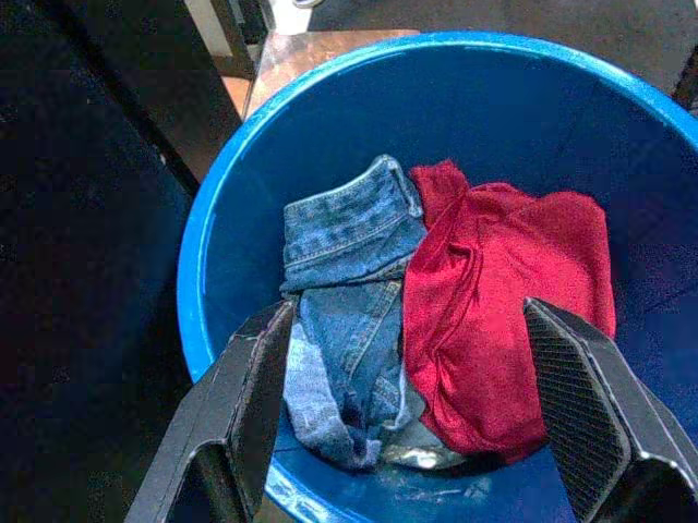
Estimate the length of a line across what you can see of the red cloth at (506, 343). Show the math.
Real size ~ 21.1 cm
Opposite edges: (500, 454), (516, 190)
Size in the image = sqrt((516 - 500)**2 + (454 - 190)**2) = 264 px
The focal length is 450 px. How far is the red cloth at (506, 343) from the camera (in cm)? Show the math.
Distance = focal length * real size / size in the image = 450 * 21.1 / 264 = 36.0 cm
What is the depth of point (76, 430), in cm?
19.5
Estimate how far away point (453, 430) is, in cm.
35.5
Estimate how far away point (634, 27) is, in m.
1.017
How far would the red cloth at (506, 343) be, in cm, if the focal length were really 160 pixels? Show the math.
Distance = focal length * real size / size in the image = 160 * 21.1 / 264 = 12.8 cm
